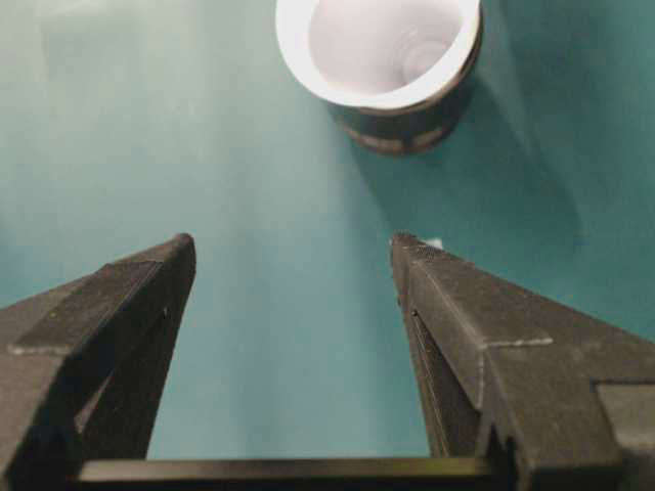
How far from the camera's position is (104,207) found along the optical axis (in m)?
0.343

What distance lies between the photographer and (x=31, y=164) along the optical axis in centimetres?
35.3

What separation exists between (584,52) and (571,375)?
0.923ft

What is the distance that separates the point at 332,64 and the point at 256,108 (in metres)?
0.079

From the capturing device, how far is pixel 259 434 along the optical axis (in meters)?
0.313

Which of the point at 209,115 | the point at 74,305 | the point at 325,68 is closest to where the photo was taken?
the point at 74,305

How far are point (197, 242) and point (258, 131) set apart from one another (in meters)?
0.064

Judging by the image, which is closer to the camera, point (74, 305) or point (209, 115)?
point (74, 305)

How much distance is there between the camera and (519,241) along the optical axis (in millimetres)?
308

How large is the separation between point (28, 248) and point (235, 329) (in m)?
0.120

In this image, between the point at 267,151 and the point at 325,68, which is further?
the point at 267,151

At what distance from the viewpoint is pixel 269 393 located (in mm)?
315

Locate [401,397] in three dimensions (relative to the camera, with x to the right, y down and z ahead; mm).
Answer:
(36, 65, 306)

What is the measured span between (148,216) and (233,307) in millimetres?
65

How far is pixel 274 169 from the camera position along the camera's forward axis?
33.2cm

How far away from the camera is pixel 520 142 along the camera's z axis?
315mm

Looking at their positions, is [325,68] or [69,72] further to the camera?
[69,72]

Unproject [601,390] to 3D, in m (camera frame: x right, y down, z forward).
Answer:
(0.031, 0.015, 0.075)

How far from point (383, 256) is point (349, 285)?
21 mm

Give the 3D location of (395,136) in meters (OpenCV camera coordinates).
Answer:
(0.031, -0.052, 0.290)

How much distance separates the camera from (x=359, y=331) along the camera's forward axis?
313 mm

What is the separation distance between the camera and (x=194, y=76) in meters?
0.346

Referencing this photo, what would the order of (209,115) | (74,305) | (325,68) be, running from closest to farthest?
(74,305), (325,68), (209,115)
